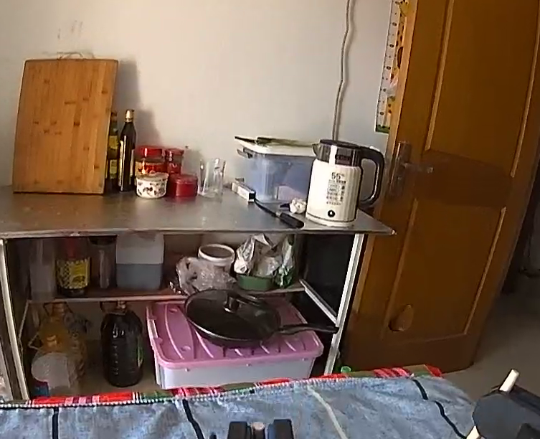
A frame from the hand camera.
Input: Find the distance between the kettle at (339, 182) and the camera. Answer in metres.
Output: roughly 1.23 meters
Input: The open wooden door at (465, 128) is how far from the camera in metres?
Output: roughly 1.45 meters
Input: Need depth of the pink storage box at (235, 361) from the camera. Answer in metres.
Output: roughly 1.23 meters
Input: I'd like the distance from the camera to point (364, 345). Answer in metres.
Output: roughly 1.59 meters
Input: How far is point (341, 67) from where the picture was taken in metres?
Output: roughly 1.61 meters
